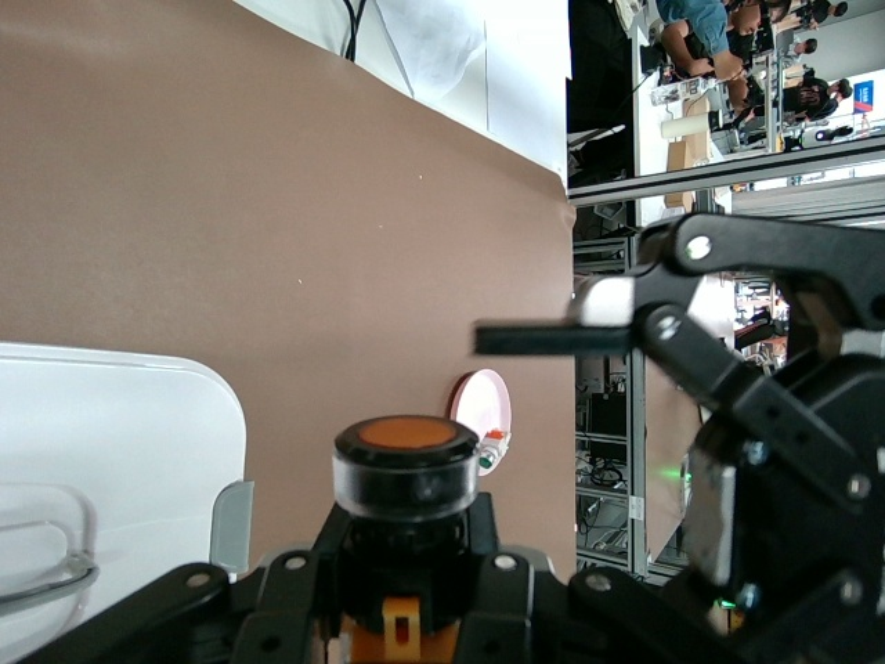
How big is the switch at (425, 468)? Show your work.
Physical size ~ 3.3 cm
Edge pixels: (333, 468), (476, 468)
Apparent size = 476 - 333 = 143 px
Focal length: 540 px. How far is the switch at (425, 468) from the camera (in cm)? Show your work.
Depth = focal length * physical size / apparent size = 540 * 3.3 / 143 = 12.5 cm
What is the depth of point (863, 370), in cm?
14.1
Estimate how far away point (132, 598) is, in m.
0.10
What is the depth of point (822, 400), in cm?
13.4
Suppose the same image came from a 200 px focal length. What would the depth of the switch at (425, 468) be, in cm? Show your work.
Depth = focal length * physical size / apparent size = 200 * 3.3 / 143 = 4.6 cm
